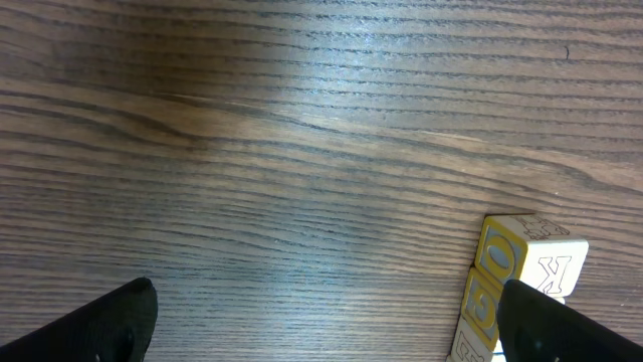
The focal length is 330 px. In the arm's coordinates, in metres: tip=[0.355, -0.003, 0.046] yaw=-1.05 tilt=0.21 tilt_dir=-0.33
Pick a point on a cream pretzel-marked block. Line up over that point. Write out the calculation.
Cream pretzel-marked block: pixel (465, 341)
Where the gripper would land: (302, 219)
Gap right in the picture ≈ 0.089 m
Gap up in the picture ≈ -0.076 m
Picture right, in the arm's axes = (cos(yaw), sin(yaw)) = (cos(-1.05), sin(-1.05)) = (0.498, -0.867)
Picture up, in the arm's axes = (-sin(yaw), cos(yaw)) = (0.867, 0.498)
Move = gap right · picture right + gap up · picture up = 0.089 · (0.498, -0.867) + (-0.076) · (0.867, 0.498) = (-0.022, -0.115) m
New position = tip + move = (0.355, -0.003) + (-0.022, -0.115) = (0.333, -0.118) m
Length of the move = √((-0.022)² + (-0.115)²) = 0.117 m
Lined up before the move (within 0.02 m)? 0.117 ≥ 0.02, so no
